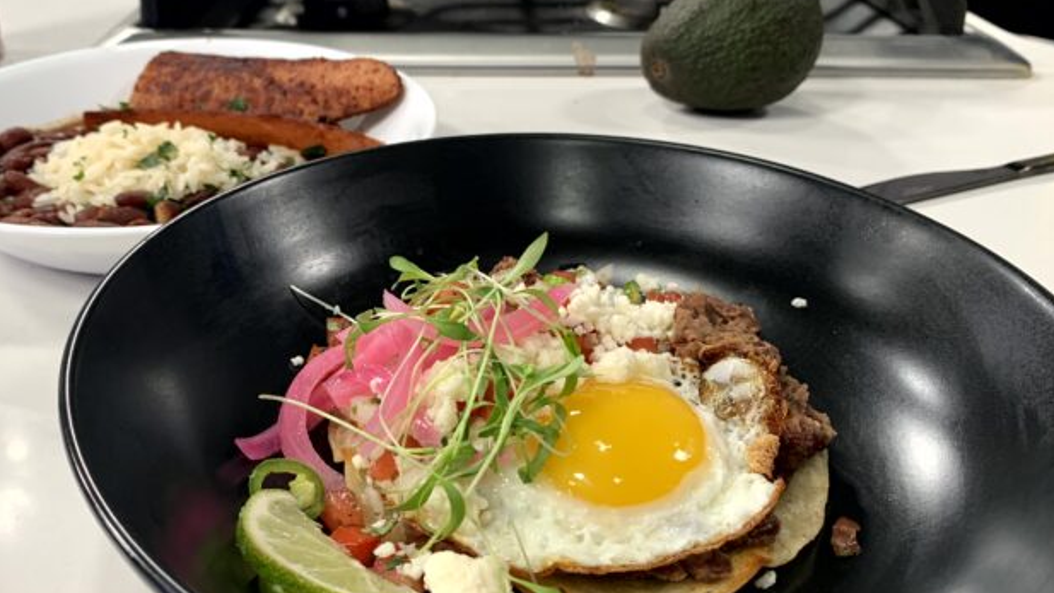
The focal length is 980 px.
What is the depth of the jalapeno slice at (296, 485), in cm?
26.1
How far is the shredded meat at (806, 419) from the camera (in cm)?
29.1
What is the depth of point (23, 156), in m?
0.44
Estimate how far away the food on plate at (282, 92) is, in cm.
48.1
